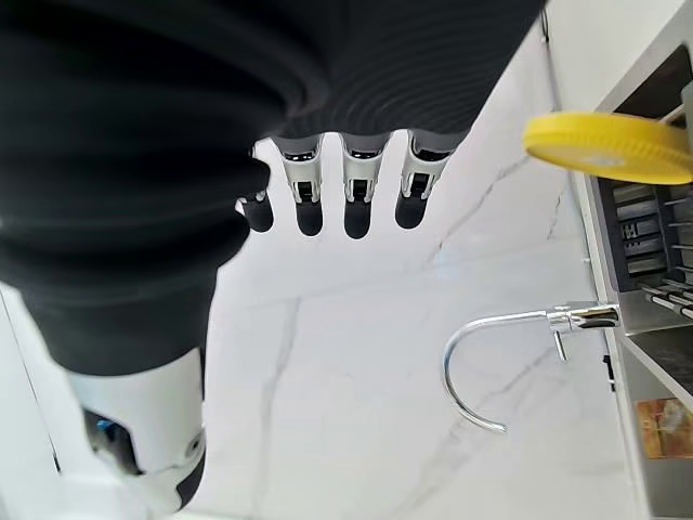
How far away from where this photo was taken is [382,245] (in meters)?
0.862

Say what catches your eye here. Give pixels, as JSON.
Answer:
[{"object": "plate", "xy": [609, 148]}]

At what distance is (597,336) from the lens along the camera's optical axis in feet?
2.329

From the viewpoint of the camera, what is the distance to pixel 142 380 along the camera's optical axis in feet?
0.216

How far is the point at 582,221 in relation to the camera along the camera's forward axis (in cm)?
70.2

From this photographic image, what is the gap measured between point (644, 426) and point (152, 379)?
0.866 m

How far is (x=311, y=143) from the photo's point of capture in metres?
0.116

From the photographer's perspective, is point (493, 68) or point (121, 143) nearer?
point (121, 143)

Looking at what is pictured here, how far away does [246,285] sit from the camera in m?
1.031

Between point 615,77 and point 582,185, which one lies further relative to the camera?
point 582,185

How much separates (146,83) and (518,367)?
882 mm

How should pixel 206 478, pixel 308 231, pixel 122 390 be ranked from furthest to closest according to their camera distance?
pixel 206 478, pixel 308 231, pixel 122 390

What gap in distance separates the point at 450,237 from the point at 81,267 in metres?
0.823

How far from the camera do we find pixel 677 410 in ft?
1.971

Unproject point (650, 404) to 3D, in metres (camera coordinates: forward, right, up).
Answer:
(0.618, 0.579, -0.226)

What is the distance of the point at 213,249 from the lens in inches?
2.44

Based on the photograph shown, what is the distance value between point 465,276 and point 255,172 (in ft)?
2.630

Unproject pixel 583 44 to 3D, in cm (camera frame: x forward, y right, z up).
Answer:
(48.9, 36.4, 34.0)
